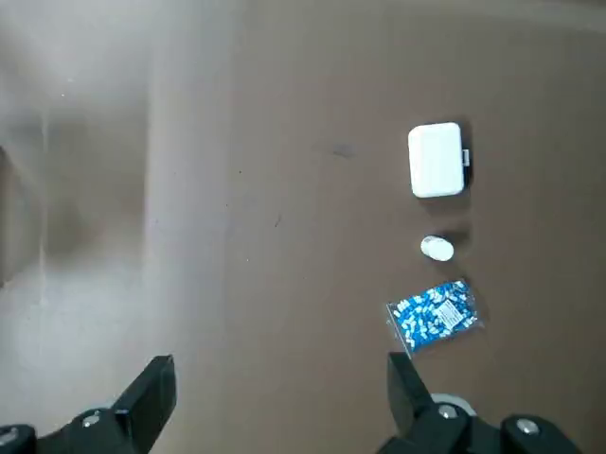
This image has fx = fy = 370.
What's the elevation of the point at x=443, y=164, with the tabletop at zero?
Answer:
3.4 centimetres
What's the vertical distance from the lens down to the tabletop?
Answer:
58.5 centimetres
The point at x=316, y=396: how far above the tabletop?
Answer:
0.0 centimetres
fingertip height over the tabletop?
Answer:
43.4 centimetres
